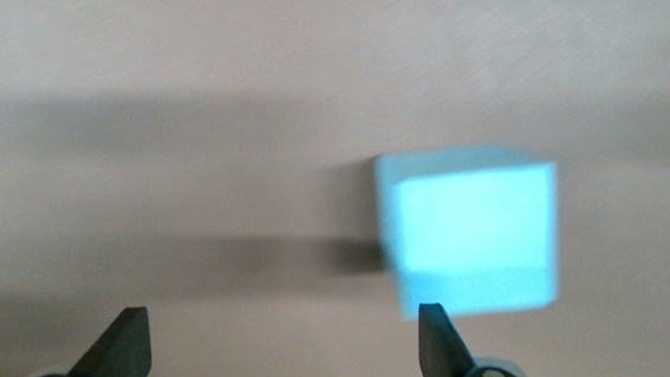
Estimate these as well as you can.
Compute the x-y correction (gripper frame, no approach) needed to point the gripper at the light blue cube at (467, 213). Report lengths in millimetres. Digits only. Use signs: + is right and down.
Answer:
(72, -29)
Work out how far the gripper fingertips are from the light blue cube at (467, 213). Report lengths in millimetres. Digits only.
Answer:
80
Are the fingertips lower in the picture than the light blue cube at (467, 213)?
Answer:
yes
